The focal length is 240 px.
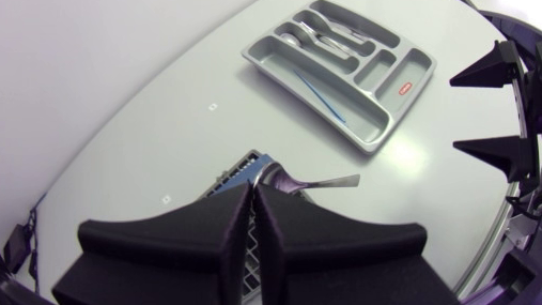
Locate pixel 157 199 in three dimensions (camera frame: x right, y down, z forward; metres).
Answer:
(-0.239, 0.106, 0.472)

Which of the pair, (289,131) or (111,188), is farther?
(111,188)

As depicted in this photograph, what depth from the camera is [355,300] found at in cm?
3.6

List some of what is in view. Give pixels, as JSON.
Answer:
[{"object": "slim metal spoon", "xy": [329, 181]}]

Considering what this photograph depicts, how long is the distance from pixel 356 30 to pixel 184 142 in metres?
0.499

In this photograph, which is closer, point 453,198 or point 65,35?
point 453,198

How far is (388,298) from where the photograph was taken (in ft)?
0.114

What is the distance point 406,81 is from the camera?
1.448 ft

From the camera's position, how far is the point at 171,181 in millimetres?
483

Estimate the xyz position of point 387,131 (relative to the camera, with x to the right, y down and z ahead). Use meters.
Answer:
(0.201, -0.032, 0.383)

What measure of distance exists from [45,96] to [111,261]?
2.359ft

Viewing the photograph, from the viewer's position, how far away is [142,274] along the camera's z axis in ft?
0.123

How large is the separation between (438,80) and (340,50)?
0.801ft

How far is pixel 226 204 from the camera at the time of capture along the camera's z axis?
73 mm

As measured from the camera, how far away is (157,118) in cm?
57.4

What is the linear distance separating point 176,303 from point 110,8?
673mm

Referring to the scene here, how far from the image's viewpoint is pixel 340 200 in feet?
1.276
